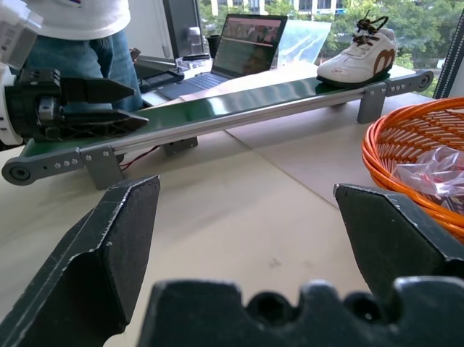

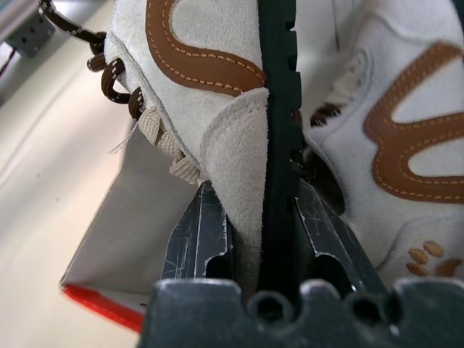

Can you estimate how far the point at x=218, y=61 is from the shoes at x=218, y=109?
Looks like 1.4 centimetres.
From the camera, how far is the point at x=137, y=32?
The depth is 9.6 centimetres.
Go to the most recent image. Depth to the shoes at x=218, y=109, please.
Roughly 7.8 centimetres.
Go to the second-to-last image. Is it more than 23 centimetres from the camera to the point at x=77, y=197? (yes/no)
yes
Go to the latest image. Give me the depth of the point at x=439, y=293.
It's about 5.0 centimetres away.
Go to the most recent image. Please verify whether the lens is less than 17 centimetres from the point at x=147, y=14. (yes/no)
yes
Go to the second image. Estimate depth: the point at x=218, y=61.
Roughly 8.0 centimetres.
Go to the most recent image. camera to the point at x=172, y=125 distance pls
Depth: 9.0 centimetres.
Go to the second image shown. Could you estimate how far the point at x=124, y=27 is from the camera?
10.1 centimetres.
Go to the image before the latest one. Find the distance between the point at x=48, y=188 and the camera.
Estimated at 40.0 centimetres.
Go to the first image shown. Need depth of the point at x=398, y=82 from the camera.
It's roughly 45.1 centimetres from the lens.
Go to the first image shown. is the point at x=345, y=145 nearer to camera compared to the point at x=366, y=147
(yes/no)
no
